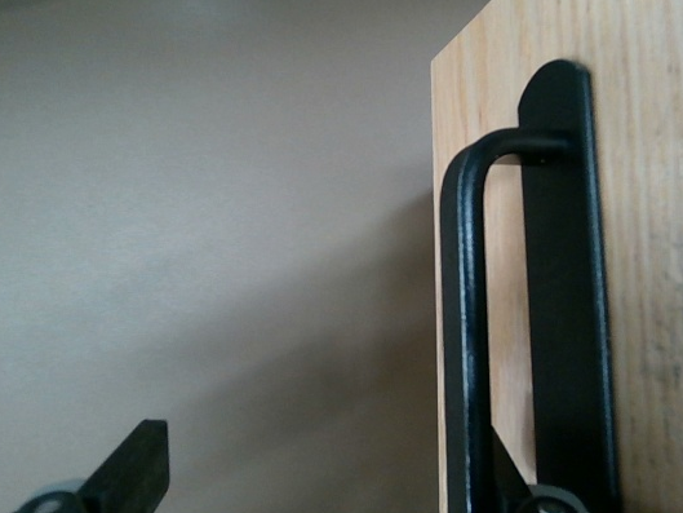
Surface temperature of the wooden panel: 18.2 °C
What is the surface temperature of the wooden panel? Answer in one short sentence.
The wooden panel's surface temperature is 18.2 °C.
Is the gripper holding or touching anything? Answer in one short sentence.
The gripper's fingers are open and don't appear to be holding anything, though one is right by the black handle.
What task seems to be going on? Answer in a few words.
Reaching to grasp a door handle, it seems.
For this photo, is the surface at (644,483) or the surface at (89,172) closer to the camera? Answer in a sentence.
That would be the surface at (644,483).
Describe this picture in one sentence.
A black metal handle is mounted on a light wooden panel in front of a plain greyish-beige surface, with dark gripper fingers showing at the bottom edge.
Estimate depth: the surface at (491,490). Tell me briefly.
Approximately 0.11 m.
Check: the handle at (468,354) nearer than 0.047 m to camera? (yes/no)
No.
